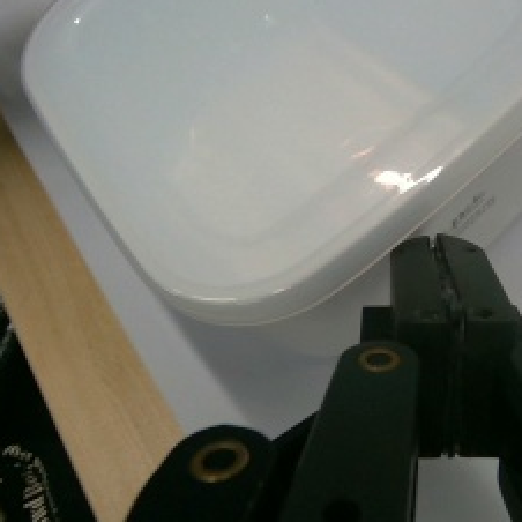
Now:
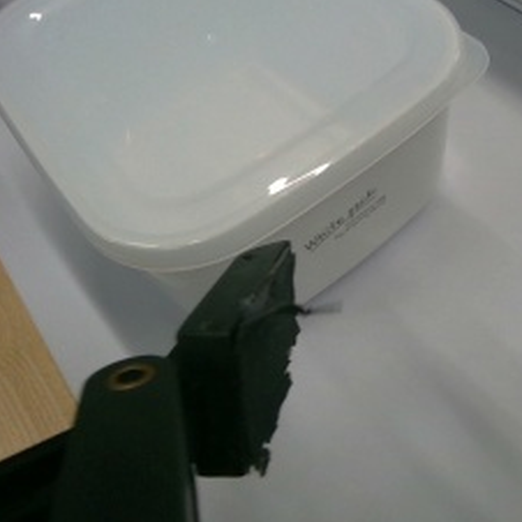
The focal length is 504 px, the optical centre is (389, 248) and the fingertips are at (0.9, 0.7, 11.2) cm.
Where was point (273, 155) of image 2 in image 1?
[373, 155]
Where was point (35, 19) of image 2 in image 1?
[76, 24]
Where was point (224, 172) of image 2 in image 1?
[310, 189]
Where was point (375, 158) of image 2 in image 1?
[496, 152]
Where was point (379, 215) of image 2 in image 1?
[487, 218]
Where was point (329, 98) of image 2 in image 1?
[429, 79]
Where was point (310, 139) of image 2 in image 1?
[415, 134]
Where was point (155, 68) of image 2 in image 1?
[213, 65]
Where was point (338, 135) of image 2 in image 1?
[446, 127]
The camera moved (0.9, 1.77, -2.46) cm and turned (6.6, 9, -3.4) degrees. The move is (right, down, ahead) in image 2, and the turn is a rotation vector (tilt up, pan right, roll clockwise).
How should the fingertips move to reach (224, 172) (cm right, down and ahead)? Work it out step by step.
Same point in image 1: (310, 189)
Lens distortion: small
Without the rotation = (310, 189) rotated by (-6.6, -9, 3.4) degrees = (229, 239)
Disparity in y = 239 - 172 = 67 px
Pixels from centre = 239 - 248 = -9 px
Depth = (focal length · move down - pixels from centre · move ahead) / disparity = (504 · 1.77 - (-9) · (-2.46)) / 67 = (892.08 - 22.14) / 67 = 869.94 / 67 = 13.0 cm
Right of the camera = (x - centre x) · depth / focal length = (224 - 389) · 13.0 / 504 = -4.3 cm
Down from the camera = (y - centre y) · depth / focal length = (172 - 248) · 13.0 / 504 = -2.0 cm
From the fingertips = (right, down, depth) - fingertips = (-4.3, -2.0, 13.0) - (0.9, 0.7, 11.2) = (-5.2, -2.7, 1.8) cm
If I closed now, would that point be between the fingertips? no
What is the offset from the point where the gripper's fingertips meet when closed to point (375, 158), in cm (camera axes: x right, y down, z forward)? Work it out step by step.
Same point in image 1: (496, 152)
Lens distortion: small
Without the rotation = (496, 152) rotated by (-6.6, -9, 3.4) degrees = (418, 217)
Disparity in y = 217 - 158 = 59 px
Pixels from centre = 217 - 248 = -31 px
Depth = (focal length · move down - pixels from centre · move ahead) / disparity = (504 · 1.77 - (-31) · (-2.46)) / 59 = (892.08 - 76.26) / 59 = 815.82 / 59 = 13.8 cm
Right of the camera = (x - centre x) · depth / focal length = (375 - 389) · 13.8 / 504 = -0.4 cm
Down from the camera = (y - centre y) · depth / focal length = (158 - 248) · 13.8 / 504 = -2.5 cm
From the fingertips = (right, down, depth) - fingertips = (-0.4, -2.5, 13.8) - (0.9, 0.7, 11.2) = (-1.3, -3.2, 2.6) cm
If I closed now, would that point be between the fingertips? no
